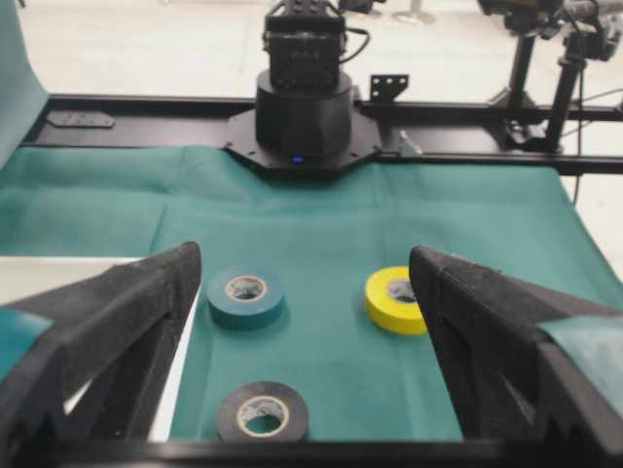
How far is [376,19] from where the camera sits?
4344 mm

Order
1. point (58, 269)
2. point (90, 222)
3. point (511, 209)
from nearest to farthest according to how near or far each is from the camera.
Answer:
point (58, 269) → point (90, 222) → point (511, 209)

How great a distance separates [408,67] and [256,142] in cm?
292.2

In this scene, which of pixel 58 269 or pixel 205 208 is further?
pixel 205 208

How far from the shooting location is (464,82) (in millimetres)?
3345

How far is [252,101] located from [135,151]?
0.21 m

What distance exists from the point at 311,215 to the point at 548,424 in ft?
1.99

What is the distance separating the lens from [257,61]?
3486 millimetres

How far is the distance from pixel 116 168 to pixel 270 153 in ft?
0.63

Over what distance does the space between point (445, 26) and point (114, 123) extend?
148.58 inches

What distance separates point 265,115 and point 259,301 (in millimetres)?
296

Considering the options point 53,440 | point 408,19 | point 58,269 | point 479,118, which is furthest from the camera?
point 408,19

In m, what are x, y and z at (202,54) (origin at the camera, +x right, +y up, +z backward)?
(-0.611, 1.034, -3.581)

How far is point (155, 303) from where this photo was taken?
12.5 cm

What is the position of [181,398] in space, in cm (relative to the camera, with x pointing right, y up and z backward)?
(-10.0, -13.0, -48.9)

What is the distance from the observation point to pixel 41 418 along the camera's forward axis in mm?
90

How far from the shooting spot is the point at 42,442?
0.09 m

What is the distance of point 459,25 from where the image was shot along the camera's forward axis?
4.27m

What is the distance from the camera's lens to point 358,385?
0.51 m

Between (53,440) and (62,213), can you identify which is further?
(62,213)

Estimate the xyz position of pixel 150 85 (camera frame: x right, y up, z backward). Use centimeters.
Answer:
(-80.7, 75.2, -315.5)

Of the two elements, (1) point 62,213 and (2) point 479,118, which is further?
(2) point 479,118

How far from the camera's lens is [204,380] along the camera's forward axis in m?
0.51
